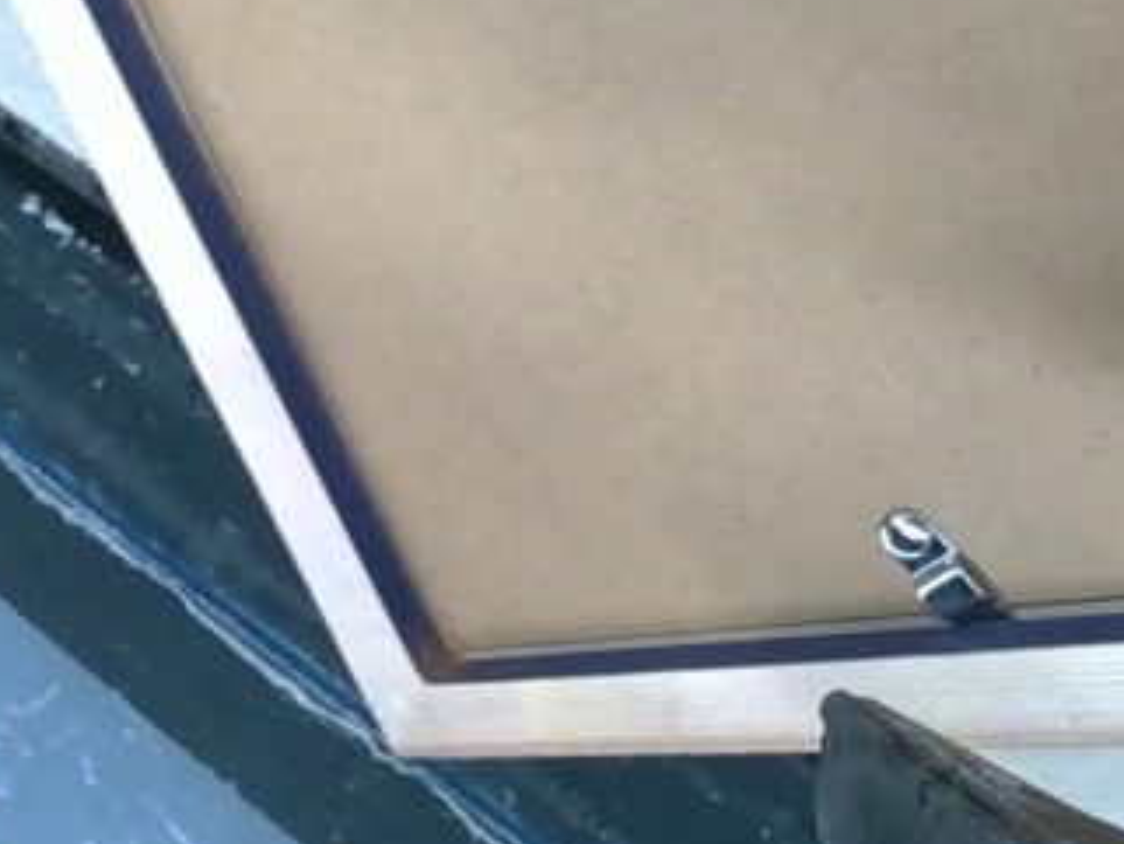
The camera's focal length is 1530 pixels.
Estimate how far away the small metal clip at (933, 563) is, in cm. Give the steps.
Actual size ≈ 1.8 cm
Edges: (897, 512), (972, 618)
Size in pixels = √((972 − 897)² + (618 − 512)²) = 130 px
Distance from the camera = focal length × actual size ÷ size in pixels = 1530 × 1.8 ÷ 130 = 21.2 cm
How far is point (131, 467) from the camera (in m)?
0.310
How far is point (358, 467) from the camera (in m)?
0.264
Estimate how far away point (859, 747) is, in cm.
13.2
